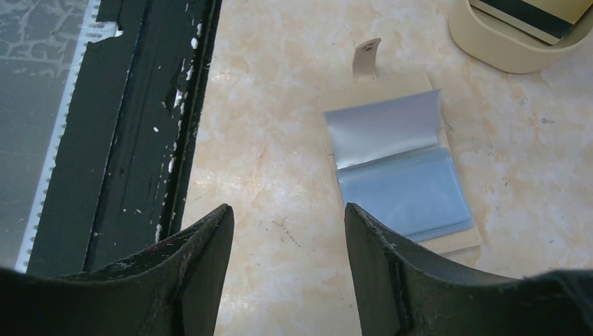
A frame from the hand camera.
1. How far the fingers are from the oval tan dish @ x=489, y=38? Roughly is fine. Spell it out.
twenty-three centimetres
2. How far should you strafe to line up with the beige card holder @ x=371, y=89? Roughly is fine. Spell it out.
right: seven centimetres
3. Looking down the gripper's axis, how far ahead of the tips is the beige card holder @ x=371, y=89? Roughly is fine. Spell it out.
sixteen centimetres
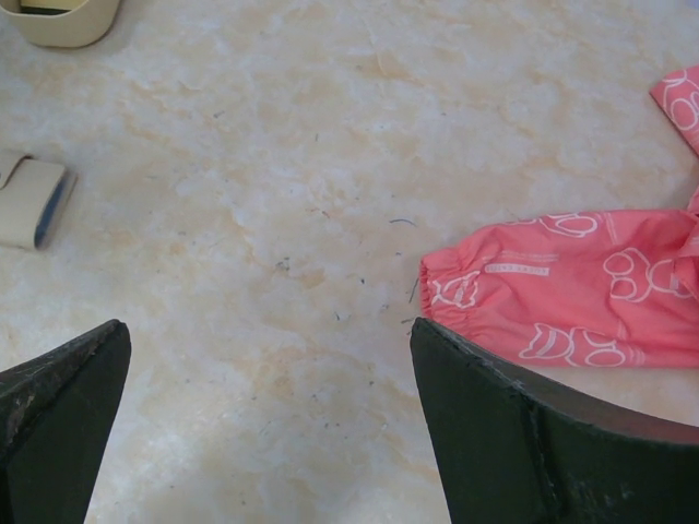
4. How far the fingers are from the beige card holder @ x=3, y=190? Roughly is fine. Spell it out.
thirty-four centimetres
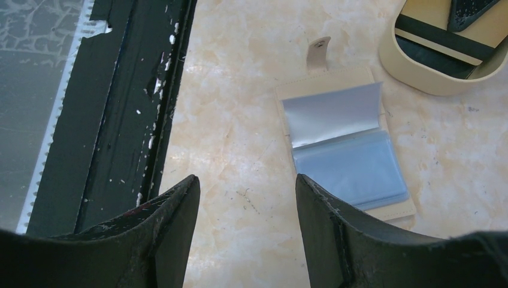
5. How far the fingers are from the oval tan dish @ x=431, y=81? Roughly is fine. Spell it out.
twenty-one centimetres
